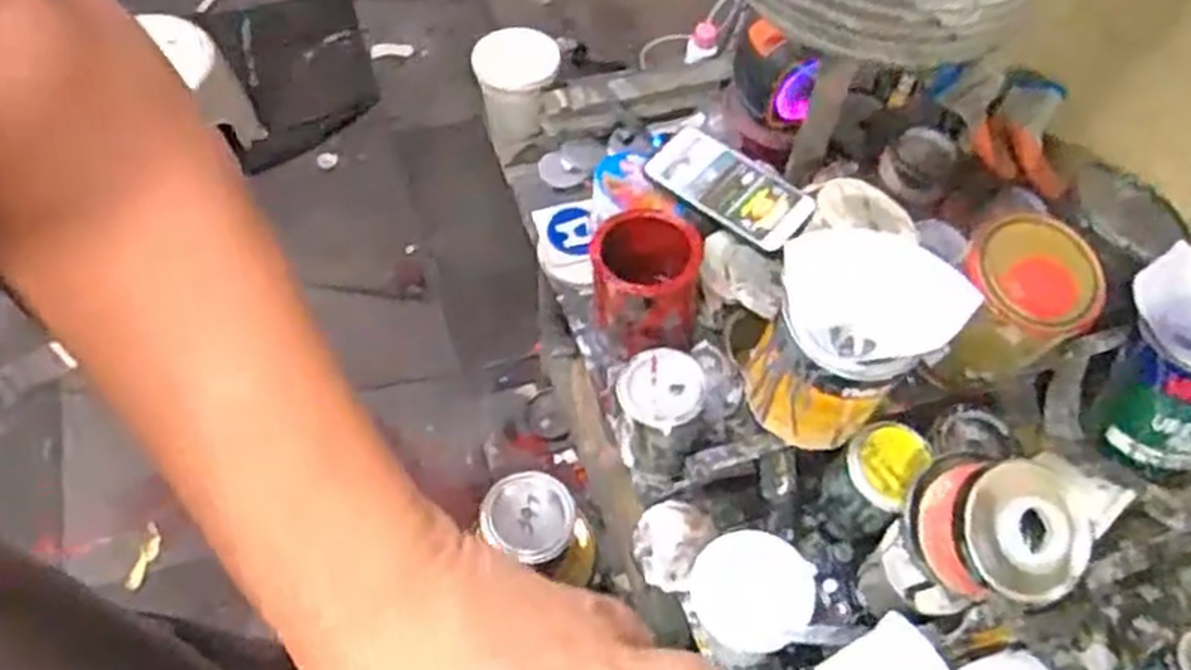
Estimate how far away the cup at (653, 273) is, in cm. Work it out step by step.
Opposite edges: (633, 208), (632, 355)
Actual span across the line of sight ≈ 14.0 cm
Apparent span = √((633 - 632)² + (355 - 208)²) = 147 px
Focal length ≈ 970 px
Depth = focal length · actual span / apparent span = 970 · 14.0 / 147 = 92.4 cm
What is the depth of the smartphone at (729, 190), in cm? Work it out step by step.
Opposite edges: (663, 145), (799, 232)
Actual span across the line of sight ≈ 15.7 cm
Apparent span = √((799 - 663)² + (232 - 145)²) = 161 px
Depth = focal length · actual span / apparent span = 970 · 15.7 / 161 = 94.6 cm
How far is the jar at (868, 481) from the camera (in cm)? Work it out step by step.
Opposite edges: (913, 428), (826, 533)
Actual span across the line of sight ≈ 11.7 cm
Apparent span = √((913 - 826)² + (533 - 428)²) = 136 px
Depth = focal length · actual span / apparent span = 970 · 11.7 / 136 = 83.4 cm
